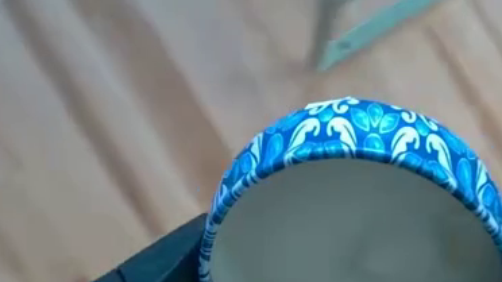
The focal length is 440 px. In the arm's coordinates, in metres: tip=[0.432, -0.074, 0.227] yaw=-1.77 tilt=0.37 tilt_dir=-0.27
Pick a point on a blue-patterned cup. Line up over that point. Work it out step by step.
Blue-patterned cup: at (359, 281)
Spot straight below the gripper: (358, 229)
Gap right in the image ≈ -0.002 m
Gap up in the image ≈ -0.010 m
Image right, in the arm's axes = (cos(yaw), sin(yaw)) = (cos(-1.77), sin(-1.77)) = (-0.198, -0.980)
Image up, in the arm's axes = (-sin(yaw), cos(yaw)) = (0.980, -0.198)
Move = gap right × image right + gap up × image up = -0.002 × (-0.198, -0.980) + (-0.010) × (0.980, -0.198) = (-0.009, 0.004) m
Goal = tip + move = (0.432, -0.074) + (-0.009, 0.004) = (0.423, -0.070) m
Distance to move = √((-0.009)² + 0.004²) = 0.010 m
Lined up before moving (within 0.02 m)? 0.010 < 0.02, so yes
